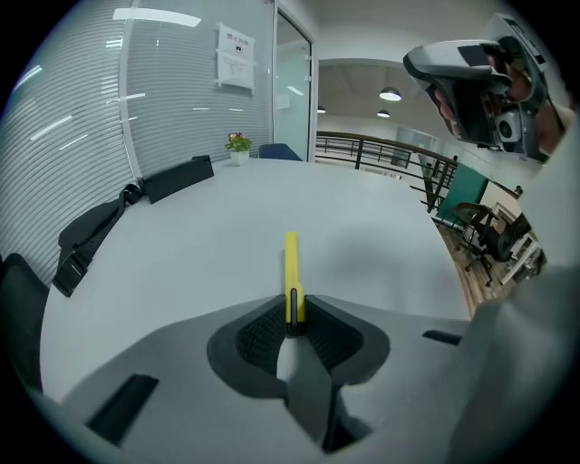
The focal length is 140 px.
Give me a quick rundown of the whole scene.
A gripper is over a white table in an office, with a slim yellow tool at its fingertips. A black strap lies along the left side of the table, and glass walls with blinds stand behind it. On the right there's a railing, a desk area with a chair, and a handheld device in the upper corner.
In three-dimensional space, how far apart are the slim yellow utility knife located at (291, 267) and the surface at (335, 117)?
6010mm.
Report the depth value at the slim yellow utility knife located at (291, 267).
126mm.
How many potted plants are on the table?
One
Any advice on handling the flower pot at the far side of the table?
Grip the pot, not the flowers, and keep it upright.
